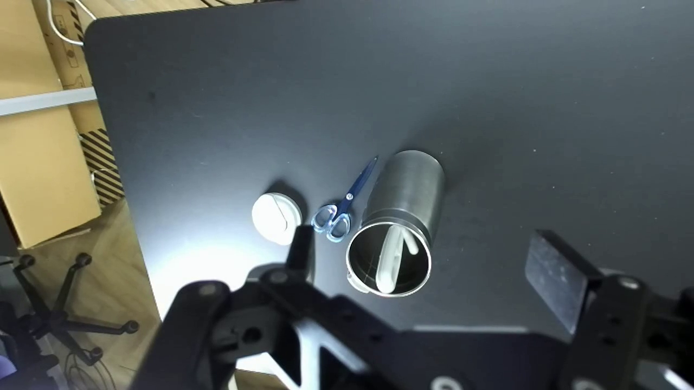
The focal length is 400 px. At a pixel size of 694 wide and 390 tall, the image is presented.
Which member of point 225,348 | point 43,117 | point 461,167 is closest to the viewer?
point 225,348

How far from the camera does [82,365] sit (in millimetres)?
2309

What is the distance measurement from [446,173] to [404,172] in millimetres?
96

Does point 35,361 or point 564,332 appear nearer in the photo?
point 564,332

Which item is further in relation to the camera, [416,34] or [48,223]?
[48,223]

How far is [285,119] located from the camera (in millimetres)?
610

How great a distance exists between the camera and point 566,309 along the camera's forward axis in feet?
0.438

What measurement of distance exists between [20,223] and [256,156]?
3.605 feet

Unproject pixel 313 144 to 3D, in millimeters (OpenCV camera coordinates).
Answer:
(-55, -81, 614)

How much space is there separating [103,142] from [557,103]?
164.8 centimetres

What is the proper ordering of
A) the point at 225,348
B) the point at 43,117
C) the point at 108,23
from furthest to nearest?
the point at 43,117 > the point at 108,23 > the point at 225,348

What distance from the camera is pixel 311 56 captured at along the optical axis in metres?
0.564

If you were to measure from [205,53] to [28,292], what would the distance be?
7.287ft

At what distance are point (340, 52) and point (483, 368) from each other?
52.5cm

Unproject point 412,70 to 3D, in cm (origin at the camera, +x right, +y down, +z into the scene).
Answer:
(8.6, -17.1, 53.6)

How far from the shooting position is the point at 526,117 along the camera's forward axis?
52.3 centimetres

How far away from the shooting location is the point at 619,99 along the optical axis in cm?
48.9

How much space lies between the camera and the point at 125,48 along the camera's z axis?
0.632 m

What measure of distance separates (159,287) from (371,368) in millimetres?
858

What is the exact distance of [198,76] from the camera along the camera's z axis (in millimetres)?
619

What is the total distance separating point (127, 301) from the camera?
2018 millimetres

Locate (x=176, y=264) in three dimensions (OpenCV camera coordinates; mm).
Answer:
(-340, 132, 785)

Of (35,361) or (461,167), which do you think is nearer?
(461,167)
